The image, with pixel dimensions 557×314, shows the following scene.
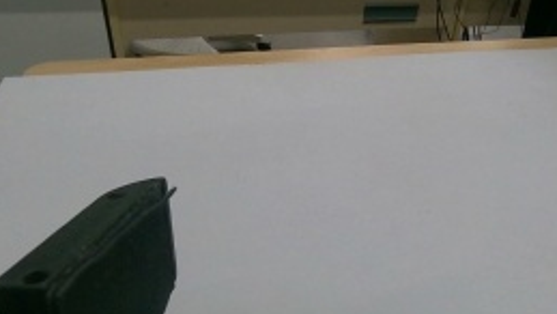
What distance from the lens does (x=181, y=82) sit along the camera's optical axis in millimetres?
413

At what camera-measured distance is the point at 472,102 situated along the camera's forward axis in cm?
39.7

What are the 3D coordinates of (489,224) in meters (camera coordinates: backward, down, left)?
(-0.252, 0.038, -0.119)

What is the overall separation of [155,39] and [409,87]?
119.7 centimetres

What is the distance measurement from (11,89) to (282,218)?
0.266m

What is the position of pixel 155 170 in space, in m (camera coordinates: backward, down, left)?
(-0.294, 0.009, 0.074)

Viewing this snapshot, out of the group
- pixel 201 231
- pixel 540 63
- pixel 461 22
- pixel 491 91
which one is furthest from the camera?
pixel 461 22

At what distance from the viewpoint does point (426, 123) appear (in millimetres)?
359

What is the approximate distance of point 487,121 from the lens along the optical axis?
364 millimetres

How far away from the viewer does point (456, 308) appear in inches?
7.87

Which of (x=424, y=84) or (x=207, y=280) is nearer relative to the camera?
(x=207, y=280)

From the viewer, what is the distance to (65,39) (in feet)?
4.513

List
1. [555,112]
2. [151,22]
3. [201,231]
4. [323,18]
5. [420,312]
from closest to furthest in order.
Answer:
[420,312] → [201,231] → [555,112] → [151,22] → [323,18]

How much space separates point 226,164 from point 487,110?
230 mm

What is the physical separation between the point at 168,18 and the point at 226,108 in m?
1.174

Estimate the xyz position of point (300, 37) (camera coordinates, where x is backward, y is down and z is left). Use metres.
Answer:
(-1.578, -0.401, -0.075)

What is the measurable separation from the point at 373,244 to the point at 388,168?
0.077 meters

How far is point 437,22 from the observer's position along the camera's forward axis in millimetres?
1676

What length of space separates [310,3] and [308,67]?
3.771ft

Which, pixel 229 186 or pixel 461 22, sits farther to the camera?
pixel 461 22

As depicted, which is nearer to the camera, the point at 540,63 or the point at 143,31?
the point at 540,63

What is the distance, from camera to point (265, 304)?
204 mm

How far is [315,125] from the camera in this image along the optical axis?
0.352 metres
